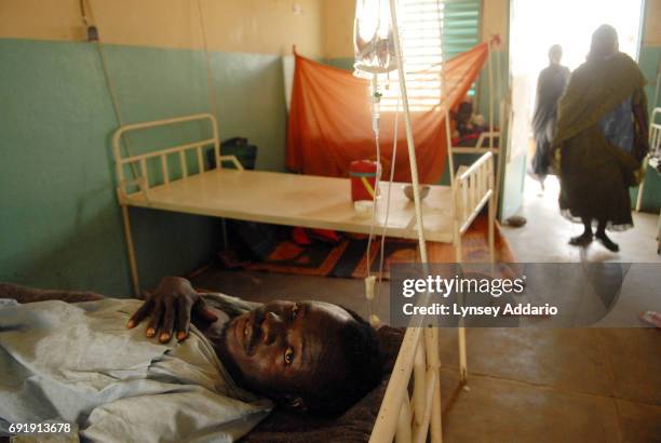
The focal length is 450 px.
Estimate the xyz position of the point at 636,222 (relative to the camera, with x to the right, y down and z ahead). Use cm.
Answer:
(250, 0, 369)

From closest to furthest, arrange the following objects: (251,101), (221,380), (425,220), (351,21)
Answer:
1. (221,380)
2. (425,220)
3. (251,101)
4. (351,21)

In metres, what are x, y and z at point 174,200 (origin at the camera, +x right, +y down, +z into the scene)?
(-0.84, -0.11, 2.44)

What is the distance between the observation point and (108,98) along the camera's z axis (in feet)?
7.84

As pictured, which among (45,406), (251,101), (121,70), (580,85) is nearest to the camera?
(45,406)

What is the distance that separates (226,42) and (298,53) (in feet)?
3.36

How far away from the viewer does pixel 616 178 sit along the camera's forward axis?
3.04 m

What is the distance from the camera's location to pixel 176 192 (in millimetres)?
2594

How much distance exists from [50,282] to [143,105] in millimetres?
1090

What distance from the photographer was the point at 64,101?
216cm

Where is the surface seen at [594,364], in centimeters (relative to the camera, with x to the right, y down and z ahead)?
(122, 66, 209)

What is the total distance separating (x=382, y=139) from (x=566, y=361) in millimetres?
2194

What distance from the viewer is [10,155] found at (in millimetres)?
1957

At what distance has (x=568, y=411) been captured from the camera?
180cm

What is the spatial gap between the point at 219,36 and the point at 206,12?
0.18 m

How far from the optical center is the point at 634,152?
9.85ft

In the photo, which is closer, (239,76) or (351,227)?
(351,227)

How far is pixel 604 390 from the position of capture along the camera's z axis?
1.91 m

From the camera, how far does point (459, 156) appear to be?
14.0 feet

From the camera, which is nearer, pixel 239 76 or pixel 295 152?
pixel 239 76

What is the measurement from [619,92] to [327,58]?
273 centimetres

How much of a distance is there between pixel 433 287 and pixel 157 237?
2.09 m
